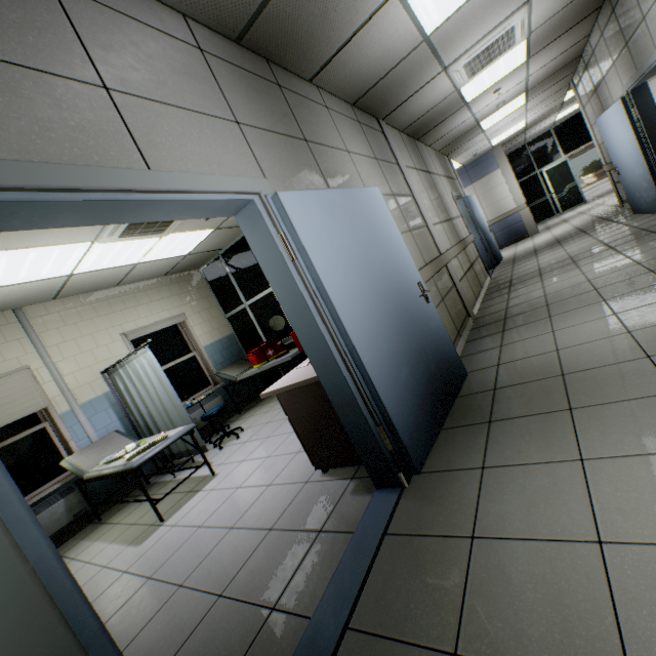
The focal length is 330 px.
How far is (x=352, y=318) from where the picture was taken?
84.9 inches

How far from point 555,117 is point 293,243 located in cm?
1398

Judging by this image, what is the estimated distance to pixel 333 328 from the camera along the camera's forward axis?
209 cm

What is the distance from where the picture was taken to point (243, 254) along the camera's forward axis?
6.91 metres

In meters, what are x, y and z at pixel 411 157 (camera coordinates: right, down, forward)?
(1.44, -2.95, 5.67)

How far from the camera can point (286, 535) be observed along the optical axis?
228 centimetres

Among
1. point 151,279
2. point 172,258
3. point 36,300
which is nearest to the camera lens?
point 36,300

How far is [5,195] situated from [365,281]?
1891mm

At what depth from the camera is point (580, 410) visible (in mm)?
2049

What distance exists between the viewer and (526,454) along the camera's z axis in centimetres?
192

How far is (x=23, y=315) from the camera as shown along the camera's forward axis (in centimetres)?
490

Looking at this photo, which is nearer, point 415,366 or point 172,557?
point 415,366

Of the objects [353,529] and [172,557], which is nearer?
[353,529]

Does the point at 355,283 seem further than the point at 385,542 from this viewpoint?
Yes

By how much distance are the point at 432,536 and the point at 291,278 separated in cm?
161

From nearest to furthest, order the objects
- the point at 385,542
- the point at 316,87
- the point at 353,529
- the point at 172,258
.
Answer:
the point at 385,542 → the point at 353,529 → the point at 316,87 → the point at 172,258

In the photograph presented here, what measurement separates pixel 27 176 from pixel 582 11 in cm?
704

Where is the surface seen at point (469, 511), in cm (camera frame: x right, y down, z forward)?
(75, 97, 173)

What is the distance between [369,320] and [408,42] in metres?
3.12

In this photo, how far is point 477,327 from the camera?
183 inches

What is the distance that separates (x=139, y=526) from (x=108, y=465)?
2.71ft

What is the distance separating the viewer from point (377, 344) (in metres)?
2.28

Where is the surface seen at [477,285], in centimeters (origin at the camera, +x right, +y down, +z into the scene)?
(287, -82, 632)
